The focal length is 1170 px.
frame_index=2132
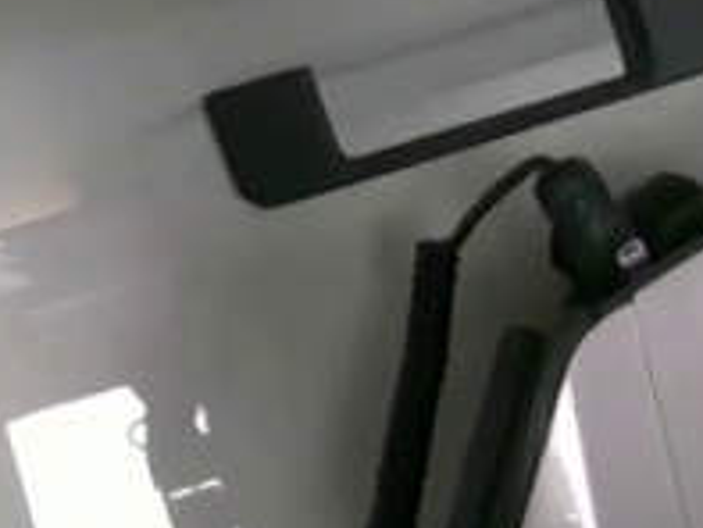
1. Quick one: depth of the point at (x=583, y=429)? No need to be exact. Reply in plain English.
The distance from the camera to the point at (x=583, y=429) is 41 cm.
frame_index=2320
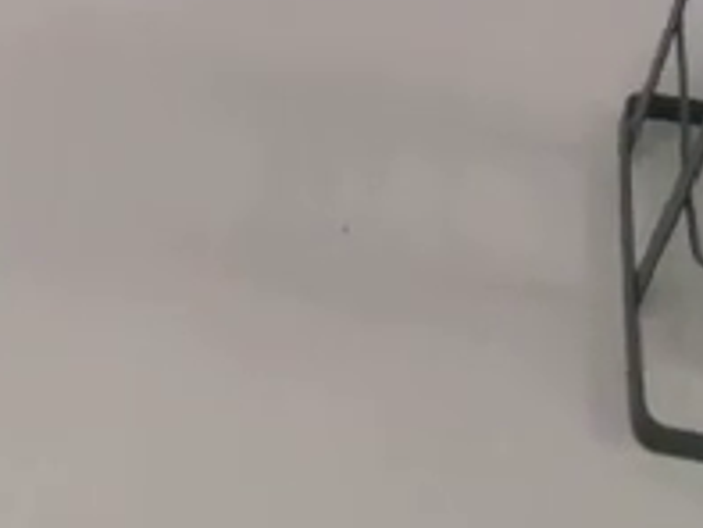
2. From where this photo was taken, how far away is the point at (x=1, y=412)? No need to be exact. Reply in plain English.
The point at (x=1, y=412) appears at a camera distance of 32 cm.
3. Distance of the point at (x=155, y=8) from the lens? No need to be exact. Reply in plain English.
The depth of the point at (x=155, y=8) is 45 cm.
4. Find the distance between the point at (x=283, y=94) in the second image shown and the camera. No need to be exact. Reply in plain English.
The camera is separated from the point at (x=283, y=94) in the second image shown by 42 cm.
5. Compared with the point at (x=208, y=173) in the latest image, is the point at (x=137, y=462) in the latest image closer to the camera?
Yes
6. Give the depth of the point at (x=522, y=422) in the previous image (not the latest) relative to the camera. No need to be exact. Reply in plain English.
The scene depth at the point at (x=522, y=422) in the previous image (not the latest) is 42 cm.
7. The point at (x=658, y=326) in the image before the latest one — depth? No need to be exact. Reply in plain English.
The camera sees the point at (x=658, y=326) in the image before the latest one at a depth of 41 cm.
